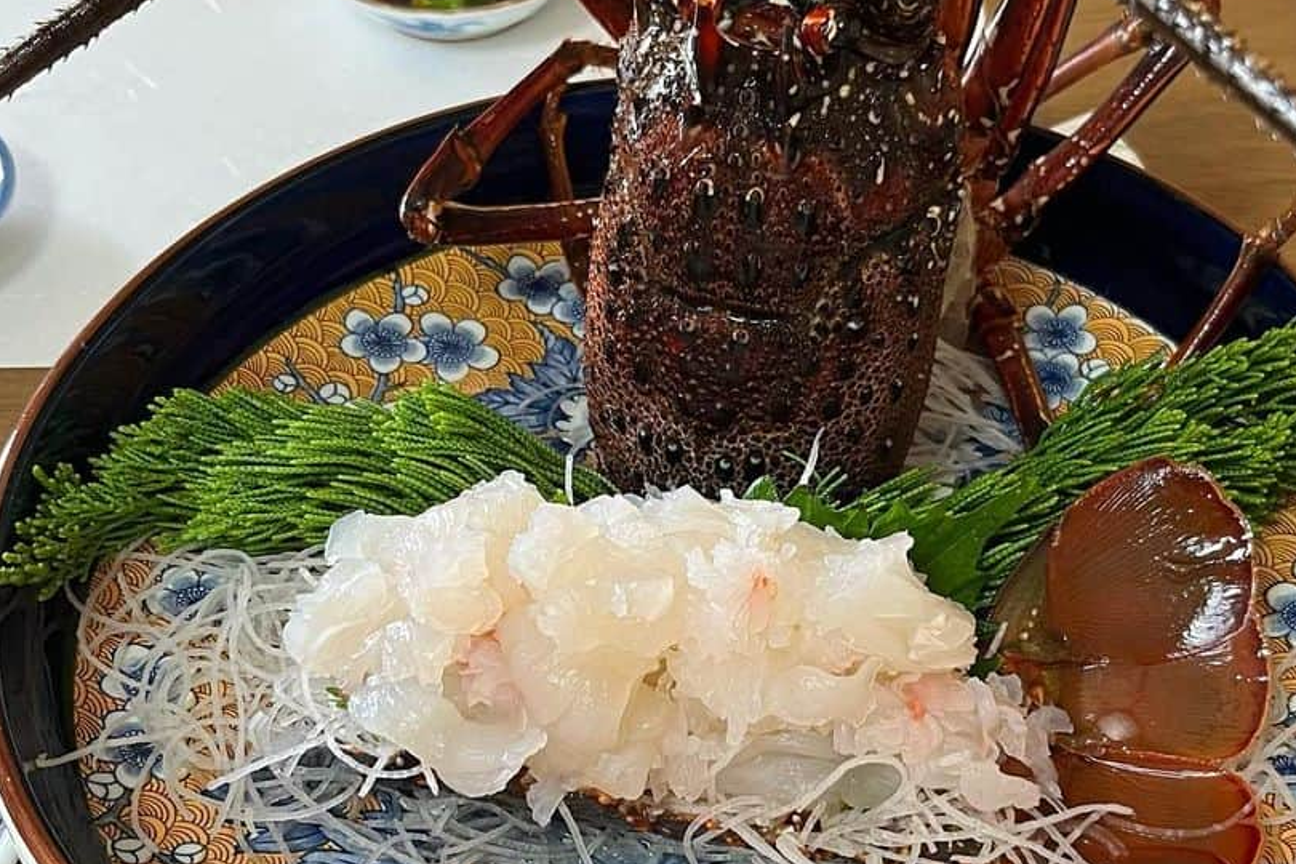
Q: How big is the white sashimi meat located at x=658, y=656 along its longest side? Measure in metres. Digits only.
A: 0.160
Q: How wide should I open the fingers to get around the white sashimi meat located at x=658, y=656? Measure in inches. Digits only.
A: 2.6
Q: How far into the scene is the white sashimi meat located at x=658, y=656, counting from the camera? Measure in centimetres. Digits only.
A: 55.1
